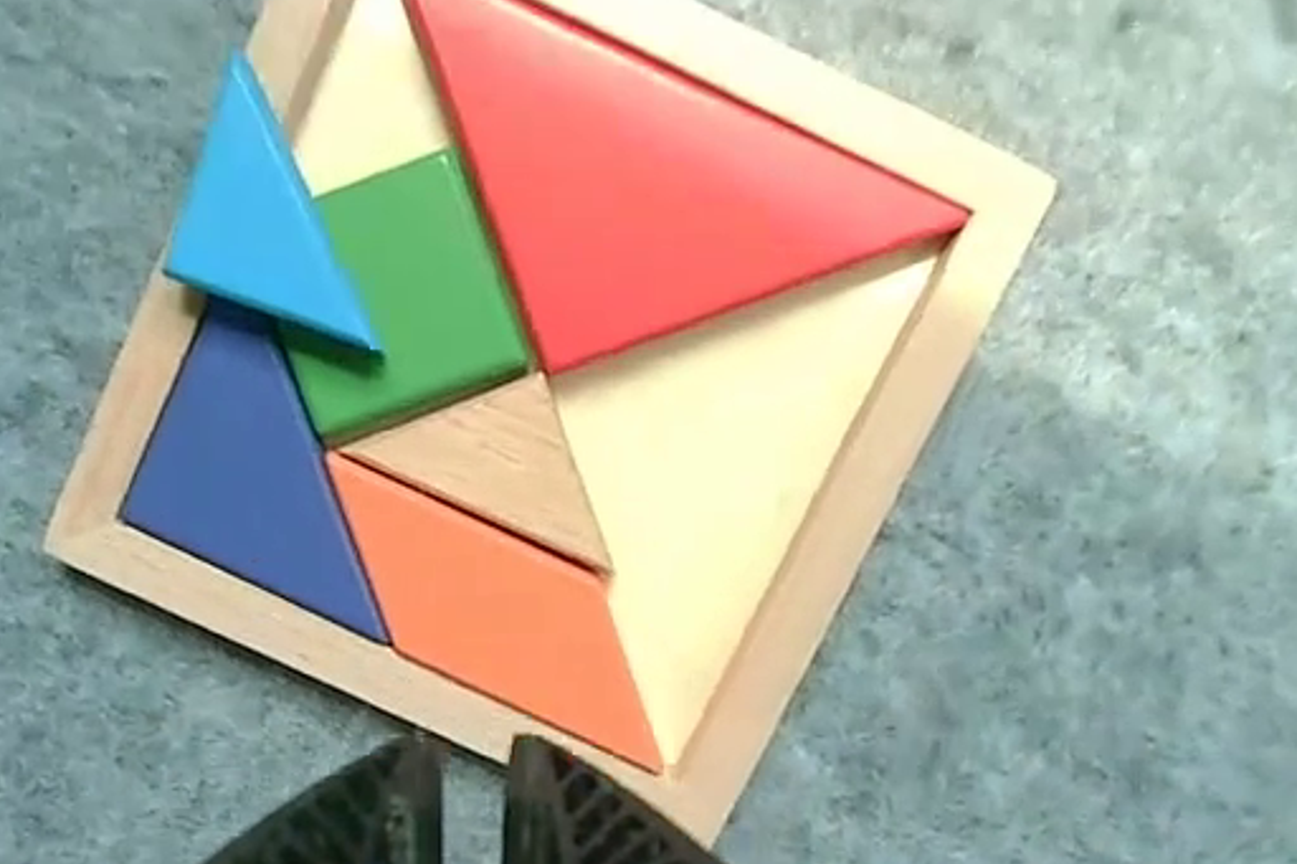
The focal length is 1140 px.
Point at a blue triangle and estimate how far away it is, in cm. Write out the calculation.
Location: (257, 221)
Edge pixels: (165, 266), (310, 198)
Size in the image = √((310 − 165)² + (266 − 198)²) = 160 px
Physical size ≈ 2.3 cm
Distance = focal length × physical size / size in the image = 1140 × 2.3 / 160 = 16.4 cm
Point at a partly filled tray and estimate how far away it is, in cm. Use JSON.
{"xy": [746, 490], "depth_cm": 18.7}
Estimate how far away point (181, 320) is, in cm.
18.0
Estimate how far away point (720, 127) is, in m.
0.173
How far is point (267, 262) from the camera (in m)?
0.168
